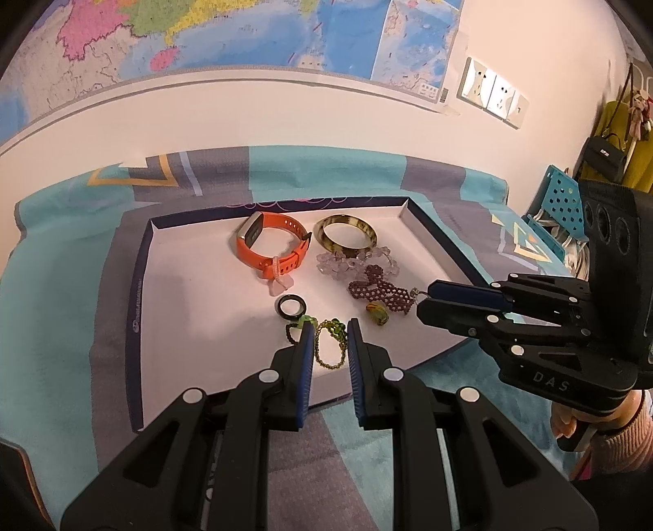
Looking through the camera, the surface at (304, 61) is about 0.240 m away.
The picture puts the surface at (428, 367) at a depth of 0.174 m.
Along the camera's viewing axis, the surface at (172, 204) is 0.261 m out.
